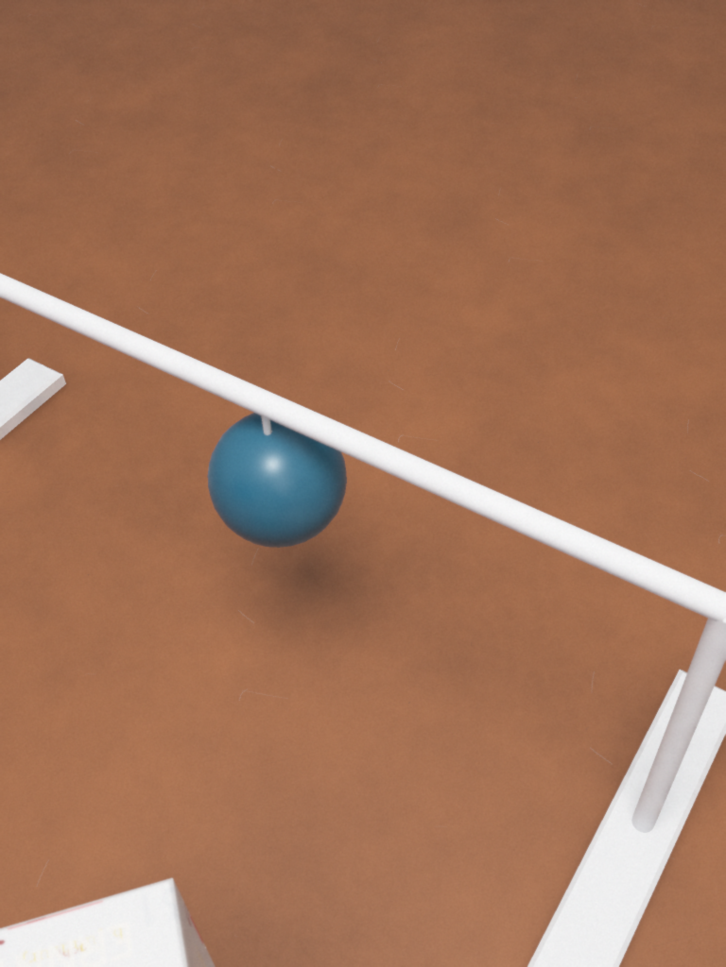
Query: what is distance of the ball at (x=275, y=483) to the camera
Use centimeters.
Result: 39.4 cm.
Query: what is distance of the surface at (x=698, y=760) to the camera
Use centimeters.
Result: 45.7 cm.
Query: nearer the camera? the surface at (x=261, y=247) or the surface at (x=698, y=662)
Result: The surface at (x=698, y=662).
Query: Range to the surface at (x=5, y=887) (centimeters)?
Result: 44.4 cm.
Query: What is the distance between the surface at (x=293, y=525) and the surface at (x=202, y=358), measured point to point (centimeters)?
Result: 28.9 cm.
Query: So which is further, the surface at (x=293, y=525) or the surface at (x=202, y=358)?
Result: The surface at (x=202, y=358).
